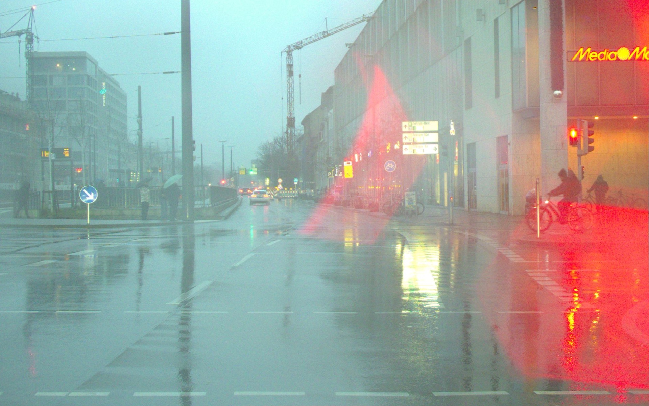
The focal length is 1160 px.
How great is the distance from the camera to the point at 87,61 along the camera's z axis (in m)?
39.1

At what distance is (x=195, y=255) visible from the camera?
1787 inches

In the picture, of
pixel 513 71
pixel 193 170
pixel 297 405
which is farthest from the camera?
pixel 513 71

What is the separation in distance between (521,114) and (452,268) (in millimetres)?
9479

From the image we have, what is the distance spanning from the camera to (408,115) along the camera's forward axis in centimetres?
5677

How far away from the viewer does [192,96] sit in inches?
1798

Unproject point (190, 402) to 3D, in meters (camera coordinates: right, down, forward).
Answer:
(-0.92, 1.40, 8.02)

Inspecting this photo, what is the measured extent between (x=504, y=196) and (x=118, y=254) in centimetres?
2182

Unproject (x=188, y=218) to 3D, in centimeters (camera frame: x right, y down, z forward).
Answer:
(-548, 80, 4743)

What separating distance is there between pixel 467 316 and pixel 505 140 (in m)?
8.81

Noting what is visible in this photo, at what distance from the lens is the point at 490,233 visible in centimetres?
5644

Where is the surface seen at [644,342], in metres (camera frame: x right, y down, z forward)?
(3.08, 1.37, 11.08)

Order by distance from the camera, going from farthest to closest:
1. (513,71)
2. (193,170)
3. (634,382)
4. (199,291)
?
(513,71) > (193,170) > (199,291) > (634,382)

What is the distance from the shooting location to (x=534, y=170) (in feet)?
167

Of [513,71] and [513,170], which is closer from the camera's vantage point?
[513,71]

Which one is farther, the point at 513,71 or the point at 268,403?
the point at 513,71

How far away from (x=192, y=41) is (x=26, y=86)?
28.6 ft

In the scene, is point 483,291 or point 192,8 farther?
point 483,291

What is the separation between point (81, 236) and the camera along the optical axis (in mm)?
39281

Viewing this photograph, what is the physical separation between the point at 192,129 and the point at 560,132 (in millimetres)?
14396

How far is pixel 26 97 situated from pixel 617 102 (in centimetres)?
2421

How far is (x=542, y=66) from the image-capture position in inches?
1900

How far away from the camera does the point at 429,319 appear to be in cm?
5680
